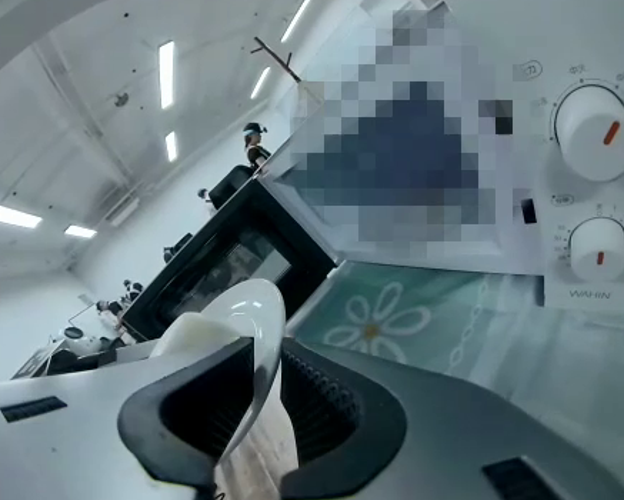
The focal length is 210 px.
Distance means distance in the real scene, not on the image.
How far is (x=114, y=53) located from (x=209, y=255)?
3.42 metres

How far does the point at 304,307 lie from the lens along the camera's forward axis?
0.41 metres

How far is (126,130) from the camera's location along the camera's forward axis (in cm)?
256.1

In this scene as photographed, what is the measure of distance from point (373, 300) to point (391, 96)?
0.27m

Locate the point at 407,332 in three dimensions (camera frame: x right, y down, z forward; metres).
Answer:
(0.118, 0.100, 0.256)

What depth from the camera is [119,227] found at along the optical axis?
3.85 meters

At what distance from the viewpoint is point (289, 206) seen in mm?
377

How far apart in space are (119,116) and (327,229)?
4.06 meters

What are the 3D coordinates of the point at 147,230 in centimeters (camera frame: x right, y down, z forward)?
(-371.2, -39.1, 404.8)

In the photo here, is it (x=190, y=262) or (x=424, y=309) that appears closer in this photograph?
(x=424, y=309)

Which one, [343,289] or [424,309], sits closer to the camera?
[424,309]

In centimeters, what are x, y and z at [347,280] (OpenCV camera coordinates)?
(6.6, 5.7, 40.2)

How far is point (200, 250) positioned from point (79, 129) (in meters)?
3.68

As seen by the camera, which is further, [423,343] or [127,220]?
[127,220]

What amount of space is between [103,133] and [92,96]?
2.572 ft

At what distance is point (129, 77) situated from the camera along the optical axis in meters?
1.83

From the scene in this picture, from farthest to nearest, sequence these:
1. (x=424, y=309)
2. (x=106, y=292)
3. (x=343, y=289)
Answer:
(x=106, y=292) > (x=343, y=289) > (x=424, y=309)

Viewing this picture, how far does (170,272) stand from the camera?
31.1 cm

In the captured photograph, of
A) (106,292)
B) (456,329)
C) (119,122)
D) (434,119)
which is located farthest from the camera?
(106,292)

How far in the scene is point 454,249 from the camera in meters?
0.23

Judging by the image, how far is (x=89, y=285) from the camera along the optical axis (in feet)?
11.60

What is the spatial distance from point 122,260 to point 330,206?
5.56 metres

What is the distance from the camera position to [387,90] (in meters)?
0.14
